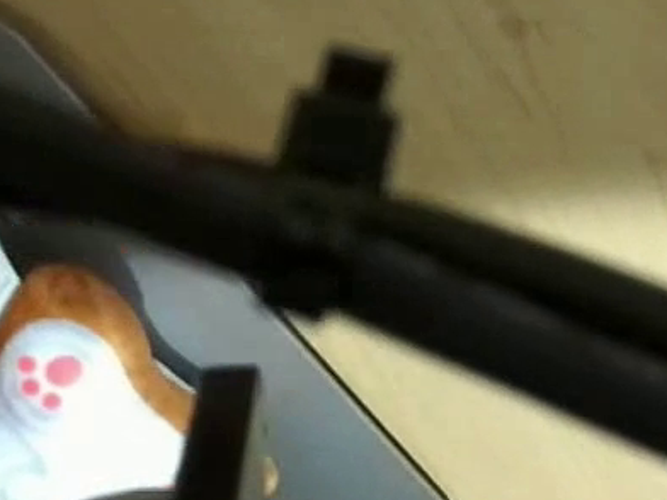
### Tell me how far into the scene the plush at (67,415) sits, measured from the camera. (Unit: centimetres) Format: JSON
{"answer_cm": 33.0}

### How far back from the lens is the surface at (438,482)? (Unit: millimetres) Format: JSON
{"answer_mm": 419}

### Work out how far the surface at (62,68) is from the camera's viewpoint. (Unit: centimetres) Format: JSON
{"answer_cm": 33.1}

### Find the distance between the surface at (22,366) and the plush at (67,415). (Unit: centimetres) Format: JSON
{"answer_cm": 1.7}

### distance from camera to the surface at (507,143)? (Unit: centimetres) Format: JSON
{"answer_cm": 31.4}

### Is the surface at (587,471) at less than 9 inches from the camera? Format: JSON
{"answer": false}

